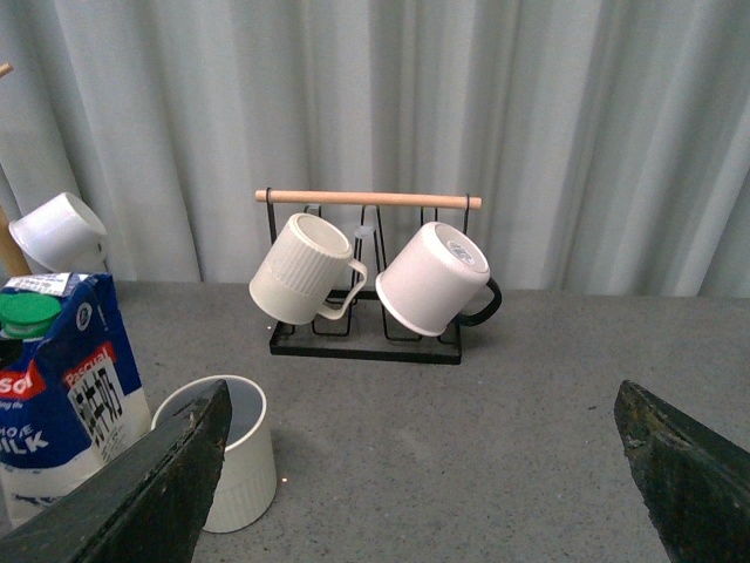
- Which way is the smooth white mug located at (x=433, y=279) from the fingertips, left or right, and how far, in mm?
- Right by 46 millimetres
- Which way is the milk located at (x=63, y=388) from the fingertips, left or right, and how far, in mm?
- Left by 182 millimetres
- Which way is the ribbed mug located at (x=301, y=270) from the fingertips, left or right, and how far, in mm?
- Left by 84 millimetres
- Which way is the wooden bar located at (x=365, y=199) from the fingertips, left or right, and how far, in mm?
- Left by 22 millimetres
- Which way is the cup located at (x=247, y=479) from the fingertips, left or right, and how far, in mm?
- Left by 102 millimetres
- How much approach distance remains between the fingertips and the milk located at (x=63, y=388), in mm?
- 118 millimetres
- What's the along-axis gap between the gripper tips and the ribbed mug located at (x=301, y=270), in mm?
- 338 millimetres
